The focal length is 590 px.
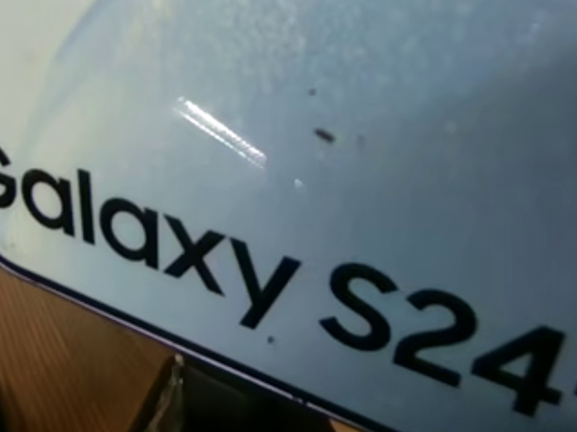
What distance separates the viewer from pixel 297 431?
7.0 centimetres

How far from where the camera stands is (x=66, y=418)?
39.6cm

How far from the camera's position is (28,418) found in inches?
16.55

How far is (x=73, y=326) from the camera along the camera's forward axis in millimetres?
419

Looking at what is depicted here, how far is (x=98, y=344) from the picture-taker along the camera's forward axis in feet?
1.307

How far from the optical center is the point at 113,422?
1.217 feet

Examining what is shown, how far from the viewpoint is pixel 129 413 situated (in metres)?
0.365

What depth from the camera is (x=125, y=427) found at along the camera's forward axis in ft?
1.192

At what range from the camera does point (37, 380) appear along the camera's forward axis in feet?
1.396
